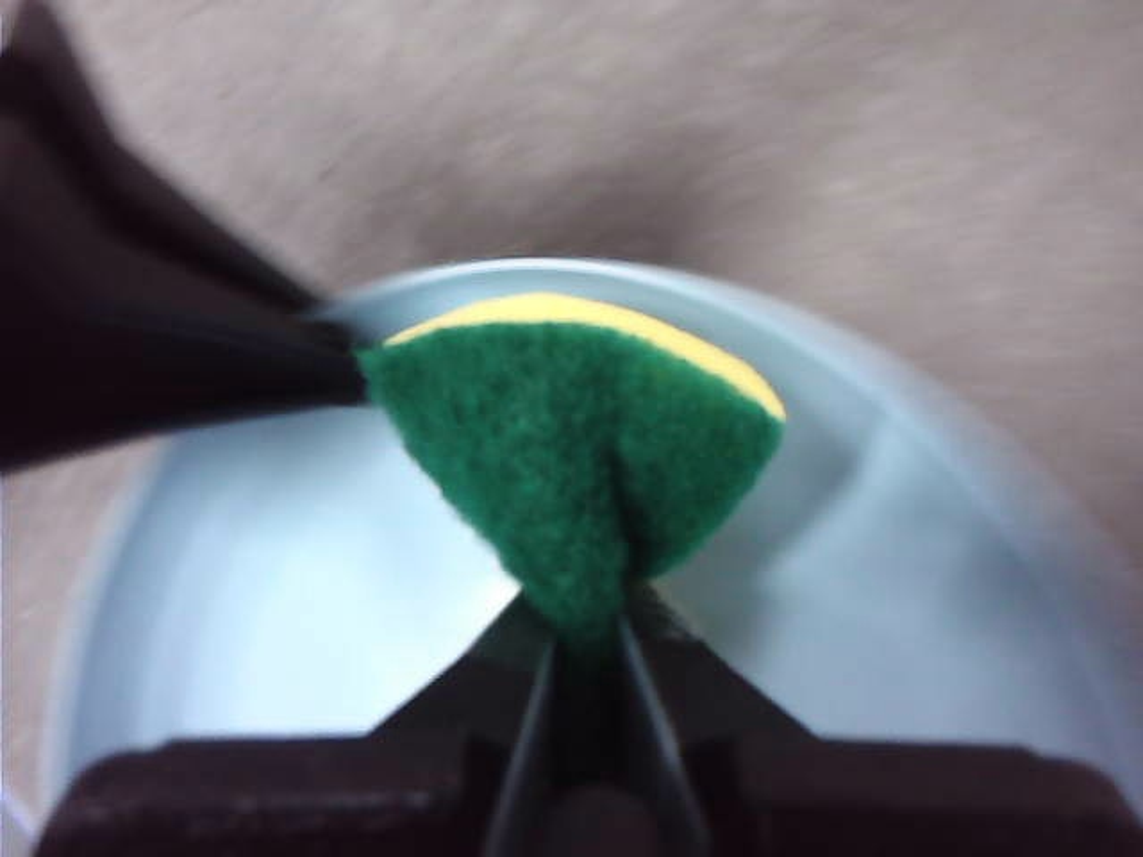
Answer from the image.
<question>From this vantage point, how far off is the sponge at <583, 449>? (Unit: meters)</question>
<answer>roughly 0.138 m</answer>
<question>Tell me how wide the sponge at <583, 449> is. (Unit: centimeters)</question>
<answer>roughly 5.1 cm</answer>
